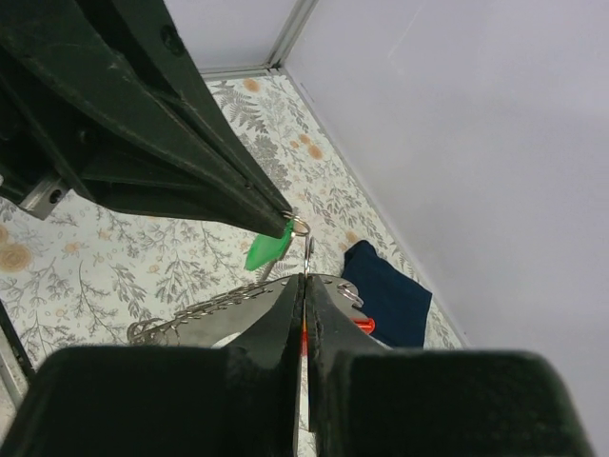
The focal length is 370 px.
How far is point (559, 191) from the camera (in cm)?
62.9
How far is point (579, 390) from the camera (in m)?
0.723
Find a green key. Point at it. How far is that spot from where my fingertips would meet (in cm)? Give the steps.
Where the fingertips would meet: at (306, 279), depth ~ 14.9 cm
Green key: at (267, 249), depth ~ 16.5 cm
Ahead = object depth - fingertip depth = 16.5 - 14.9 = 1.6 cm
Right of the fingertips ~ -1.7 cm
Down from the fingertips ~ -1.1 cm
Distance = sqrt(ahead**2 + right**2 + down**2) = sqrt(1.6**2 + (-1.7)**2 + (-1.1)**2) = 2.6 cm
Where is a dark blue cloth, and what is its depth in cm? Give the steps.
Location: (396, 302)
Edges: (344, 268), (423, 332)
Size in the image = sqrt((423 - 344)**2 + (332 - 268)**2) = 102 px
Actual size ~ 21.7 cm
Depth = focal length * actual size / size in the image = 370 * 21.7 / 102 = 78.7 cm
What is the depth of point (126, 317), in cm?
52.6
